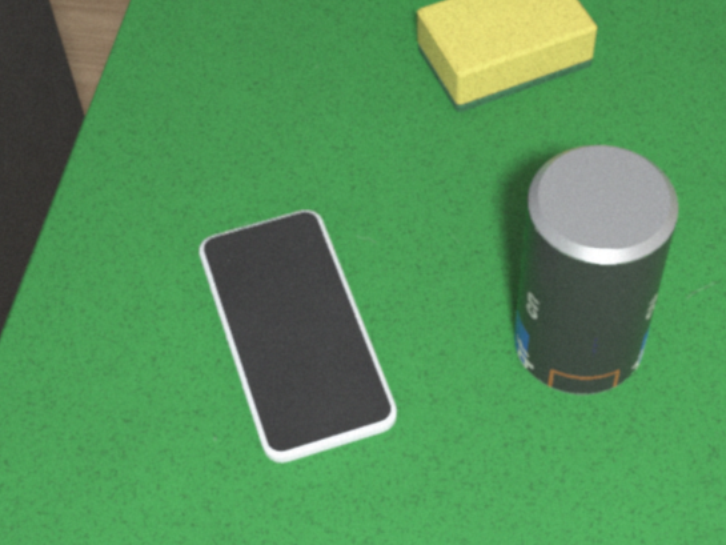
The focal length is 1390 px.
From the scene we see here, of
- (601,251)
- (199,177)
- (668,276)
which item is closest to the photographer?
(601,251)

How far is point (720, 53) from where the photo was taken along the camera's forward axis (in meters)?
0.822

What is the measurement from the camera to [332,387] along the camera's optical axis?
27.27 inches

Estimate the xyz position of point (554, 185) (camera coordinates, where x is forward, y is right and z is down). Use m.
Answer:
(0.616, 0.085, -0.038)

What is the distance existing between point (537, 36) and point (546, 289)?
0.700 feet

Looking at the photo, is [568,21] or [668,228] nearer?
[668,228]

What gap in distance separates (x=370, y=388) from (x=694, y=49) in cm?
30.2

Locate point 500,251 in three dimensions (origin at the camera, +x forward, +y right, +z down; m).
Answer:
(0.747, 0.074, -0.011)

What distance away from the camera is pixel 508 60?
2.570ft

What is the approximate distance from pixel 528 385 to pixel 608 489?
6.8 centimetres

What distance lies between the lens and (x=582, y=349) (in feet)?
2.148

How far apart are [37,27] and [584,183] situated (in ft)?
2.831

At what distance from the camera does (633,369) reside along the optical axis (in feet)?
2.270

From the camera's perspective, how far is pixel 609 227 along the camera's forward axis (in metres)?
0.602

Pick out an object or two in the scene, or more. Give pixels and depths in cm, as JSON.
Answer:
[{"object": "sponge", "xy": [505, 37], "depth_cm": 79.0}, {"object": "can", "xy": [592, 267], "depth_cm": 60.0}, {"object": "phone", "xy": [296, 336], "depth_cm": 71.0}]

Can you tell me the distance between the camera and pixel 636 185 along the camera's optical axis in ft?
2.016

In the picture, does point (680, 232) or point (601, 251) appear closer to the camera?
point (601, 251)

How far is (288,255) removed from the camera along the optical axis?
740 millimetres
